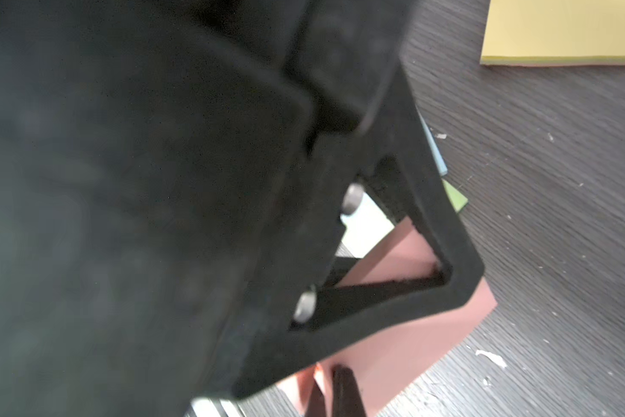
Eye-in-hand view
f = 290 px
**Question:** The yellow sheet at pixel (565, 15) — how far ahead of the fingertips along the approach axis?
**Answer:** About 0.131m

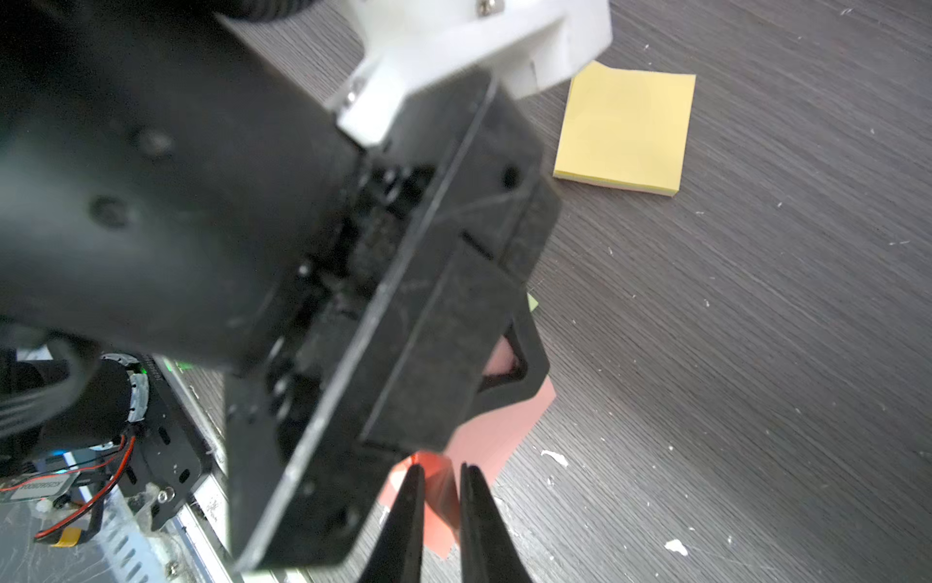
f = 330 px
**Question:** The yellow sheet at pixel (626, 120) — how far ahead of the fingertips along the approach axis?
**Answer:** About 0.174m

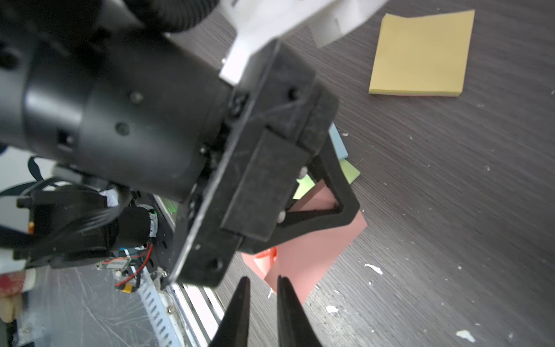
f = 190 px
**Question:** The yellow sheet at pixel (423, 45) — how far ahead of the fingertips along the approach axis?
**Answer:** About 0.160m

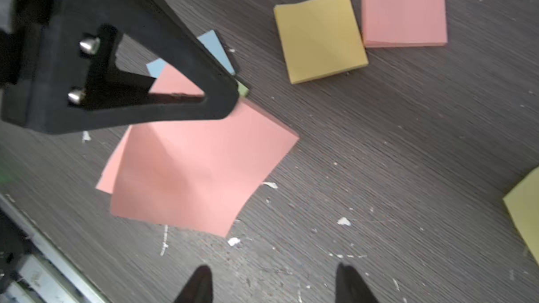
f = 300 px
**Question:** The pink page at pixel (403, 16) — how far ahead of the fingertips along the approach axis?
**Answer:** About 0.226m

